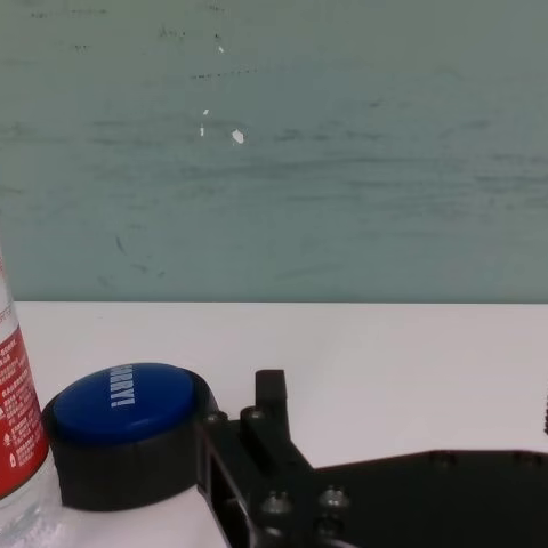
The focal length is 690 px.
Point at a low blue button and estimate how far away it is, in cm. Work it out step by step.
Position in the image: (123, 404)
Endpoints: (55, 418), (193, 390)
Span in pixels = sqrt((193 - 55)^2 + (418 - 390)^2) = 141 px
Actual span ≈ 6.1 cm
Depth = focal length * actual span / span in pixels = 690 * 6.1 / 141 = 29.9 cm
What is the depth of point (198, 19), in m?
0.46
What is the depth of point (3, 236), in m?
0.56
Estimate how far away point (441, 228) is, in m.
0.47
